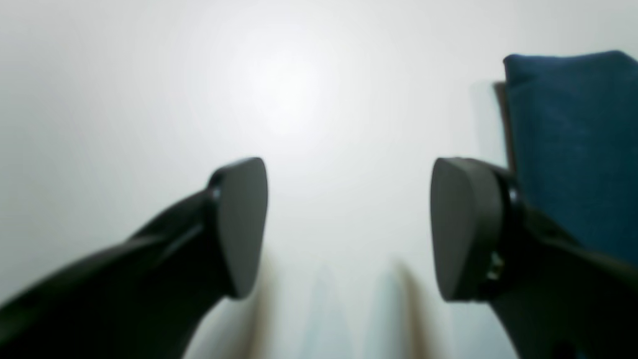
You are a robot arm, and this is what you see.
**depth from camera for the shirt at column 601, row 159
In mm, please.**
146 mm

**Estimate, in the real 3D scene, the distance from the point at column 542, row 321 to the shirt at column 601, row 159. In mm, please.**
123 mm

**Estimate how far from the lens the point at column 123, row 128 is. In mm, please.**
168 mm

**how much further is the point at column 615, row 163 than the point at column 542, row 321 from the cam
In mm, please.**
79 mm

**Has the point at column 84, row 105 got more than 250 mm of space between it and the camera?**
no

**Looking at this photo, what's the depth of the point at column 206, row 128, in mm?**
168 mm

